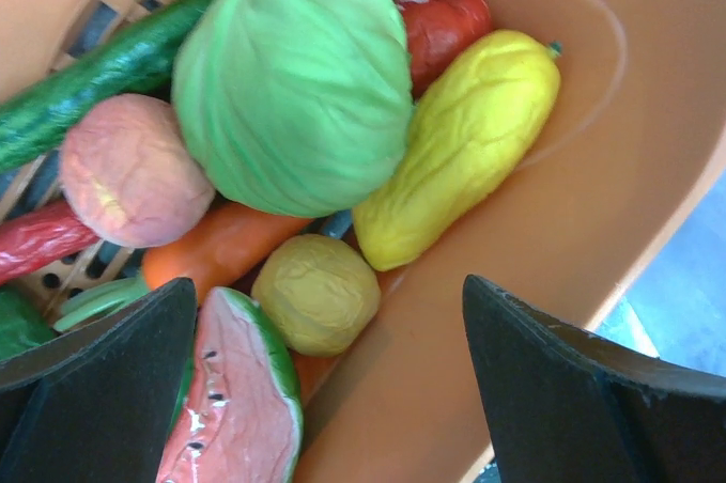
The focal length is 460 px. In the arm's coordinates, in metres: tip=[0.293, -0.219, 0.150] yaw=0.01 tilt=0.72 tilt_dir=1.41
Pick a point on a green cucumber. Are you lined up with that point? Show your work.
Green cucumber: pixel (18, 129)
Going straight down, the gripper lands at: (308, 242)
Gap right in the picture ~ -0.127 m
Gap up in the picture ~ 0.053 m
Picture right, in the arm's axes = (cos(yaw), sin(yaw)) = (cos(0.01), sin(0.01)) = (1.000, 0.010)
Picture up, in the arm's axes = (-sin(yaw), cos(yaw)) = (-0.010, 1.000)
Move = gap right * picture right + gap up * picture up = -0.127 * (1.000, 0.010) + 0.053 * (-0.010, 1.000) = (-0.128, 0.052) m
Target = tip + move = (0.293, -0.219) + (-0.128, 0.052) = (0.165, -0.167) m
Distance to move = sqrt((-0.128)**2 + 0.052**2) = 0.138 m
Lined up (within 0.02 m)? 0.138 >= 0.02, so no
